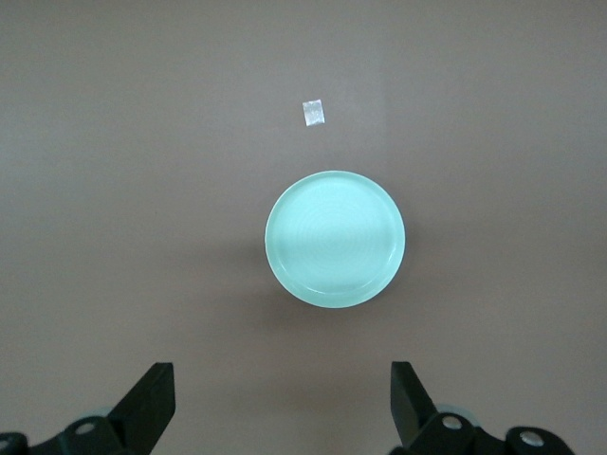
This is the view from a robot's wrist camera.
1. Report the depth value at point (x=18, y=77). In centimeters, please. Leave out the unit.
47.3
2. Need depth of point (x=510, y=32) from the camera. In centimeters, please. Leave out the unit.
44.9
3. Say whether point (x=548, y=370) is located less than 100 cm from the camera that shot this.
Yes.
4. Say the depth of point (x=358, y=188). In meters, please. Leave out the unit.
0.482
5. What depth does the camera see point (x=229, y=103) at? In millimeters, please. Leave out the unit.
473
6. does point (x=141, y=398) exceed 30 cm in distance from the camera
No.
